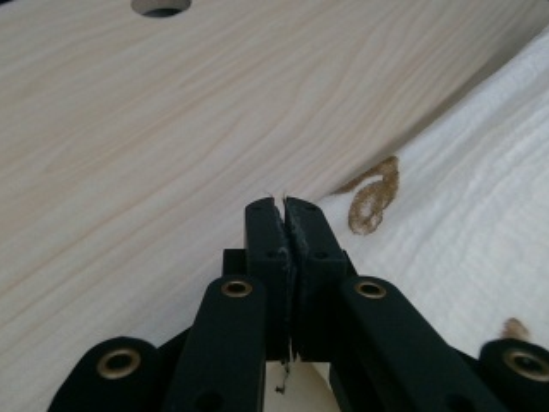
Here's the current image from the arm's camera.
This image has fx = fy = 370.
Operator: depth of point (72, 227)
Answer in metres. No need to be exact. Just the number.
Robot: 0.18
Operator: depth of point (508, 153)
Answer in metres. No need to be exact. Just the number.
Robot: 0.23
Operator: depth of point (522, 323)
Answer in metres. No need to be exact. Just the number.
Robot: 0.17
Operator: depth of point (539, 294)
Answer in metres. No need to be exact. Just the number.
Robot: 0.18
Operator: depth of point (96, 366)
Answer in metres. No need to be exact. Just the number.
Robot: 0.05
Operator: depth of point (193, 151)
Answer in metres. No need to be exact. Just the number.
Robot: 0.21
